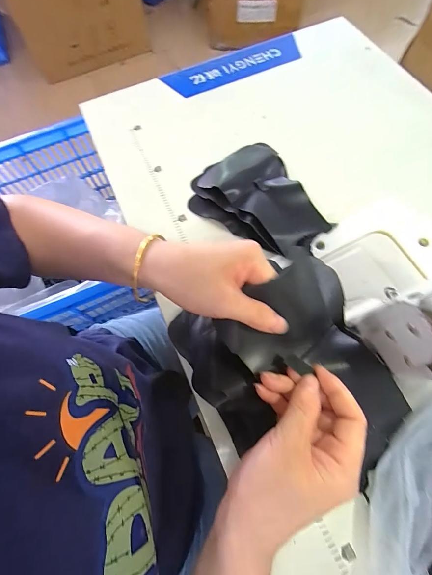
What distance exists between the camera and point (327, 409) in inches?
9.13

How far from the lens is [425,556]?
0.759 feet

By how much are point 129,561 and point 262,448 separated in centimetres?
9.8

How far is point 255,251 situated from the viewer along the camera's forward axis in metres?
0.224

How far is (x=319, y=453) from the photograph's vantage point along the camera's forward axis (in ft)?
0.660

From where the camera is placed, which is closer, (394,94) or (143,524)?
(143,524)

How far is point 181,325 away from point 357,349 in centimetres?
18.4

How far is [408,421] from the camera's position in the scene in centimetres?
25.5

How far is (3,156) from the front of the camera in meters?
0.674

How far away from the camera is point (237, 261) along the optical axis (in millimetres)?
217

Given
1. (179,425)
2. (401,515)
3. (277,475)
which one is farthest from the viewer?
(179,425)

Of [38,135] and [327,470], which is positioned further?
[38,135]

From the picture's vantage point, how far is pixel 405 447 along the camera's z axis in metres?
0.247

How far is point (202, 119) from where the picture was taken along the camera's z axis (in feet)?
1.696

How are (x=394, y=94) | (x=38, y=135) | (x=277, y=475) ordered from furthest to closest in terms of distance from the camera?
(x=38, y=135) > (x=394, y=94) > (x=277, y=475)

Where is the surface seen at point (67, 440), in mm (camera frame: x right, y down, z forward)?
(-87, 90, 170)

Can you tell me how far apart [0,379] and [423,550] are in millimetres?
333

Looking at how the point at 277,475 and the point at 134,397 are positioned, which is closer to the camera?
the point at 277,475

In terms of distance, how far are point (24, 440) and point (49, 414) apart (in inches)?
0.64

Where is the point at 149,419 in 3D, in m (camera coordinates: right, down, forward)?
(-0.074, 0.148, 0.325)

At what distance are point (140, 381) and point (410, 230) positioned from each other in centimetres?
36.6

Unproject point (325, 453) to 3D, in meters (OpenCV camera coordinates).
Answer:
(0.076, 0.115, 0.201)

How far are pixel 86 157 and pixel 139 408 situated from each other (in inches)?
29.26
